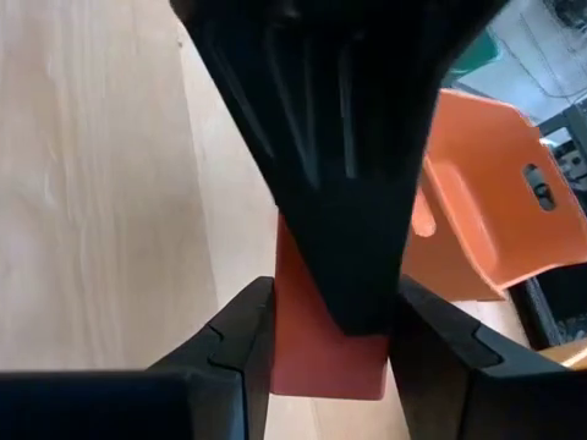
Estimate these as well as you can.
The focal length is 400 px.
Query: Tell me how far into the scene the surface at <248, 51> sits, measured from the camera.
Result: ~6.6cm.
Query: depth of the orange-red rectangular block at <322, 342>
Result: ~9.4cm.
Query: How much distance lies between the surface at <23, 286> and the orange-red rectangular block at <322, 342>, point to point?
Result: ~13.2cm.
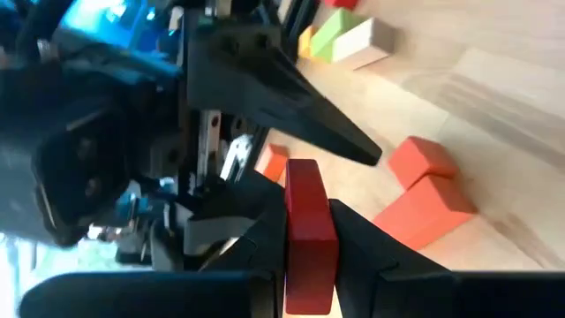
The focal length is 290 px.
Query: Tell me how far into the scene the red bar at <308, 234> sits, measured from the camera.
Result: ~8.3cm.
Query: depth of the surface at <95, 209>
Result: ~11.8cm.
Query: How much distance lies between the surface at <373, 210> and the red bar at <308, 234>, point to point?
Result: ~20.3cm.
